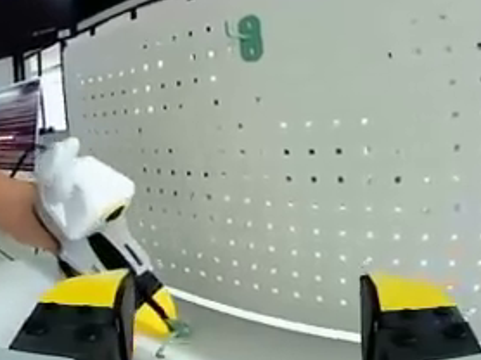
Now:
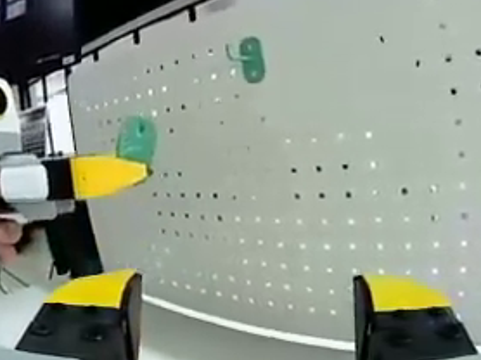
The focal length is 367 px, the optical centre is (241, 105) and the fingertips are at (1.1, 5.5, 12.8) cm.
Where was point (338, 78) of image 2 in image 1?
[336, 62]
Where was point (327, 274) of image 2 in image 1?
[315, 259]
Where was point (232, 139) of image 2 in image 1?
[226, 117]
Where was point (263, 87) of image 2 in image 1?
[260, 66]
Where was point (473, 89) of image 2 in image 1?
[472, 81]
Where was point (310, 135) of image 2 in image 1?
[305, 119]
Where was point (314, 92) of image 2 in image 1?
[310, 75]
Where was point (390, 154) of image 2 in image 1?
[384, 142]
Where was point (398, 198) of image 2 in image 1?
[391, 186]
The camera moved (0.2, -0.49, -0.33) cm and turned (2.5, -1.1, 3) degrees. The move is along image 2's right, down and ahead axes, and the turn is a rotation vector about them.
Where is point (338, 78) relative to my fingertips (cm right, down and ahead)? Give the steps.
Same point in image 1: (336, 62)
Lens distortion: small
Without the rotation = (336, 62) rotated by (-2.5, 1.1, -3) degrees = (341, 73)
Disparity in y = 73 - 78 = -5 px, too small to triangulate
Depth by eye ≈ 31.1 cm
Right of the camera ≈ 8.4 cm
Down from the camera ≈ -2.3 cm
Offset = (right, down, depth) - fingertips = (8.4, -2.3, 31.1) - (1.1, 5.5, 12.8) = (7.3, -7.8, 18.3) cm
Is that point where the fingertips would close? no
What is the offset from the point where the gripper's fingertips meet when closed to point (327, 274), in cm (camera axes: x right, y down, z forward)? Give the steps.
Same point in image 1: (315, 259)
Lens distortion: too large to triangulate
Depth by eye ≈ 32.7 cm
Right of the camera ≈ 8.5 cm
Down from the camera ≈ 16.6 cm
Offset = (right, down, depth) - fingertips = (8.5, 16.6, 32.7) - (1.1, 5.5, 12.8) = (7.4, 11.1, 19.9) cm
Is that point where the fingertips would close? no
